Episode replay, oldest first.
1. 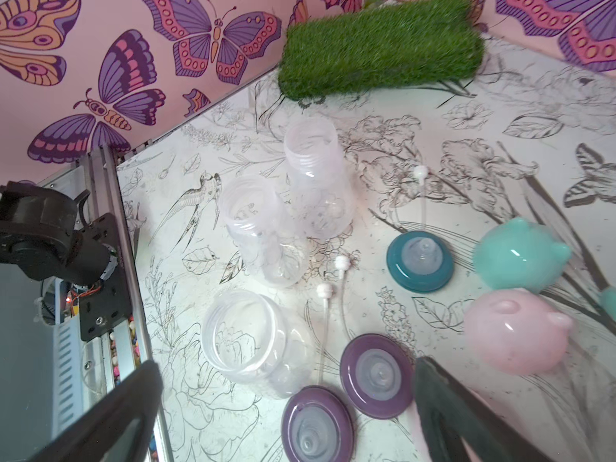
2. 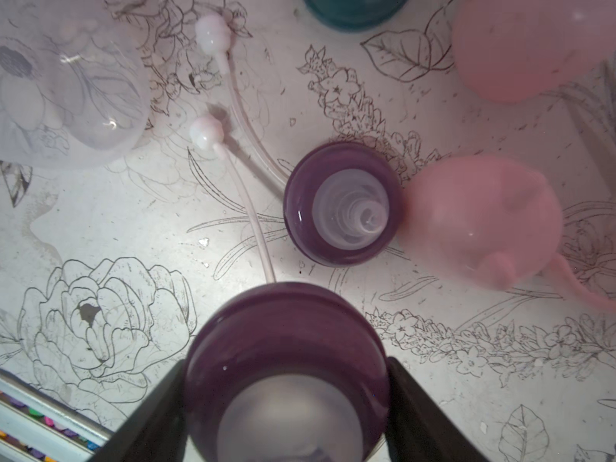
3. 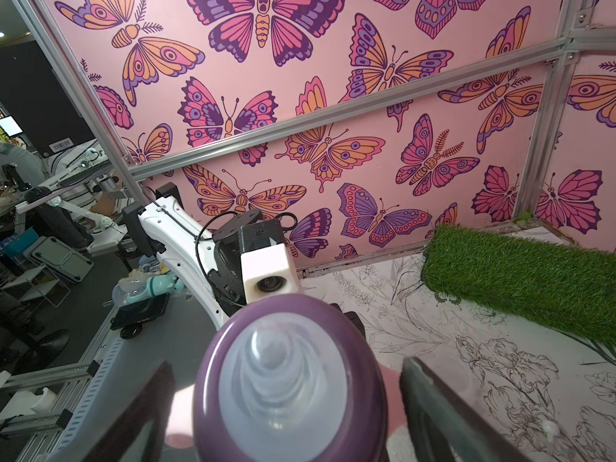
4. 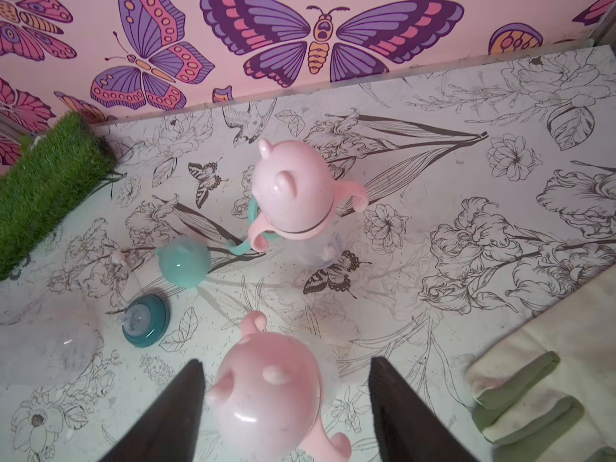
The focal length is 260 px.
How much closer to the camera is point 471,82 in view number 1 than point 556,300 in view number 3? 8.8 cm.
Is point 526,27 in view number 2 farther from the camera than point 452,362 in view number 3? No.
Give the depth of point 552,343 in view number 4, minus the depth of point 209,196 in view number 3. -42.9 cm.
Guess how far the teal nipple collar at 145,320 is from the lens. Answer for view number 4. 34.0 cm.
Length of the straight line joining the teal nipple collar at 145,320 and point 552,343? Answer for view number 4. 46.3 cm.
